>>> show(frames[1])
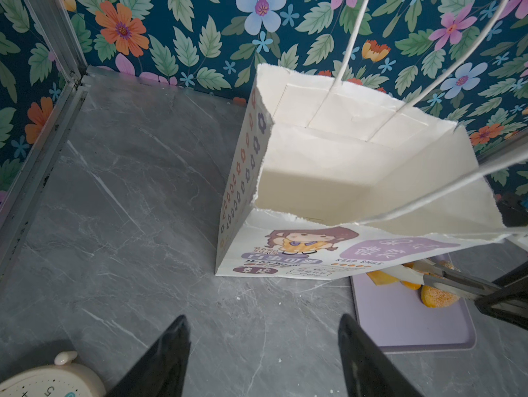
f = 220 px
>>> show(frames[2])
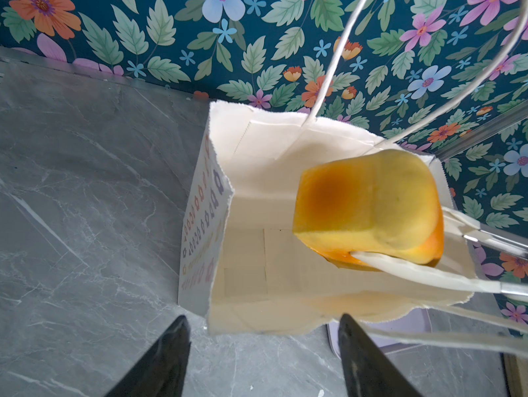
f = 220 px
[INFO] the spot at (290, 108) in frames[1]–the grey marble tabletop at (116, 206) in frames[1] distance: 12.3 in
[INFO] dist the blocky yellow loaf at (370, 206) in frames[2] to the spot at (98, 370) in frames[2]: 13.7 in
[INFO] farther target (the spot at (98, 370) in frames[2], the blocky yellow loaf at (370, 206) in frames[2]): The spot at (98, 370) in frames[2]
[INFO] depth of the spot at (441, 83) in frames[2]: 21.3 in
